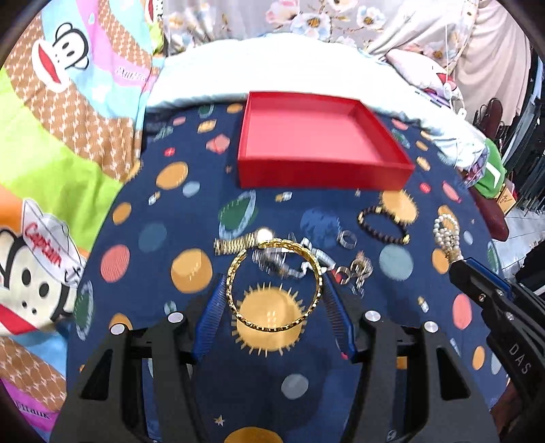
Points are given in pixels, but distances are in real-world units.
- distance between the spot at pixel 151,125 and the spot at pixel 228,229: 414 mm.
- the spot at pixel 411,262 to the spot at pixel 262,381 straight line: 214 mm.
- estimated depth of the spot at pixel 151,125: 431 mm.
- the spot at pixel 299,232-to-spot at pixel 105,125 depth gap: 73 mm.
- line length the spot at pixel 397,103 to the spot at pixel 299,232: 527 mm.
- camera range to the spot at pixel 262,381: 145 mm.
